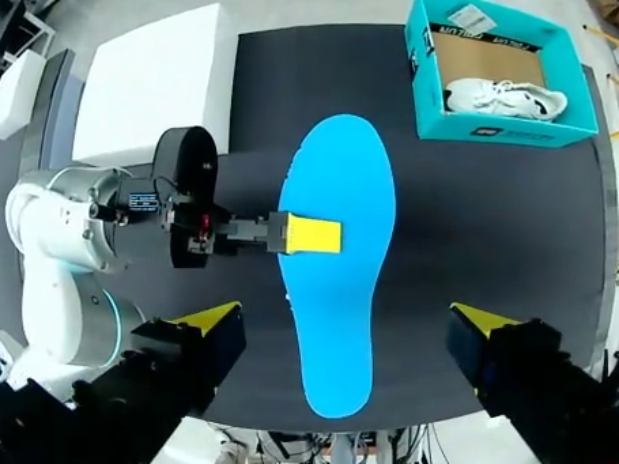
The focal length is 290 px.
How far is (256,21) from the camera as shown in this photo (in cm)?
133.5

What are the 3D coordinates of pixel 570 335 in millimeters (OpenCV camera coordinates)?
(704, 320, 507)

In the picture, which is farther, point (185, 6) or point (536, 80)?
point (185, 6)

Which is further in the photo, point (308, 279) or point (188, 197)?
point (308, 279)

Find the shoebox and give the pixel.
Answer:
(442,74)

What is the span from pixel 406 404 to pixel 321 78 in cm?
76.9

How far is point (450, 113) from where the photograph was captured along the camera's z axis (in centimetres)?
37.9

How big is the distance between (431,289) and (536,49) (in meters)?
0.694

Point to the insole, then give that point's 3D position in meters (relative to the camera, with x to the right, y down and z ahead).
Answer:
(339, 264), at (0.021, 0.024, 0.205)

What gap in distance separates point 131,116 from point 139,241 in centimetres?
42.1

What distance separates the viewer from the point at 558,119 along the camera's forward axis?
458 mm

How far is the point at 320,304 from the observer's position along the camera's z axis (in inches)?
8.13

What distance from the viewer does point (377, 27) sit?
529 mm

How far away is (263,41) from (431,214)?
1.807ft

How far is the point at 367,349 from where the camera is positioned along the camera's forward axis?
0.685 ft

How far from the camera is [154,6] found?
141.0 cm

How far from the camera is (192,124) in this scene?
437 millimetres

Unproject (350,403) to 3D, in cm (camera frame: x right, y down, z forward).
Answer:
(3.0, 15.0, 21.4)

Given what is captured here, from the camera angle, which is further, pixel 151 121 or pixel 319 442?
pixel 319 442
